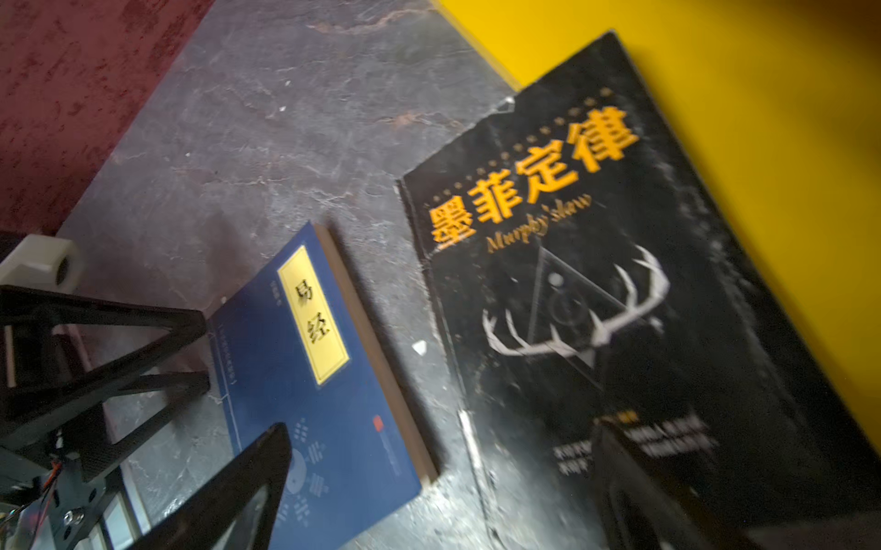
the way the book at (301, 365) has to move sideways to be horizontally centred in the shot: right.
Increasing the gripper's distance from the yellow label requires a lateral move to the right.
